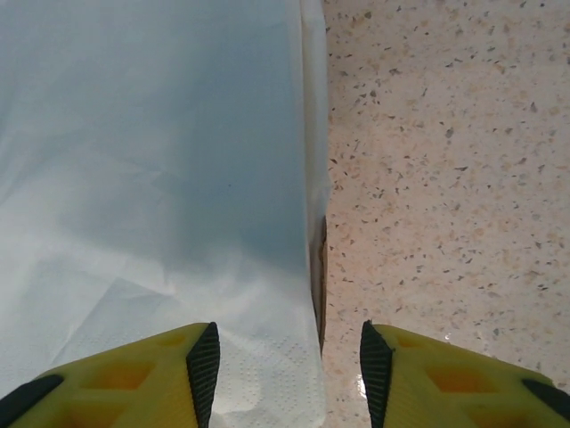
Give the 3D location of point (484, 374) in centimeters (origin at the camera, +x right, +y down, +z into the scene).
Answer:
(3.7, 3.0, 6.4)

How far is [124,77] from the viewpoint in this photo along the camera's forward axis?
0.104m

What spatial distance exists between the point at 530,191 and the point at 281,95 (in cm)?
12.1

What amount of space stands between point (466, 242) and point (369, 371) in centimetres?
9.8

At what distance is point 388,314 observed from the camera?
0.170 m

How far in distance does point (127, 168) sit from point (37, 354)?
0.083 meters

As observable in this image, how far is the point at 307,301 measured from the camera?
0.344 ft

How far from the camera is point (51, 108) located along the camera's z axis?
0.110 metres

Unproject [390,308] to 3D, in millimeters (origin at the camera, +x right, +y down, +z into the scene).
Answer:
(52, 47, 169)

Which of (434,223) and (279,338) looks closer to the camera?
(279,338)

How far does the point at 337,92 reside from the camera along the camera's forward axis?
15.4cm

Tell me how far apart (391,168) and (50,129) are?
0.435ft

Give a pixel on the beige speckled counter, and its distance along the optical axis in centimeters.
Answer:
[445,178], 15.4 centimeters

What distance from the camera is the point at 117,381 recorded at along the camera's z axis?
70 millimetres

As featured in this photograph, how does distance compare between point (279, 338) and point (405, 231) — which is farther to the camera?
point (405, 231)

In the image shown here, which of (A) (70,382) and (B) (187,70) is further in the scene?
(B) (187,70)

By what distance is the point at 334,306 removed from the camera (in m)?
0.174

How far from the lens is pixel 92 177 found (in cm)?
11.2
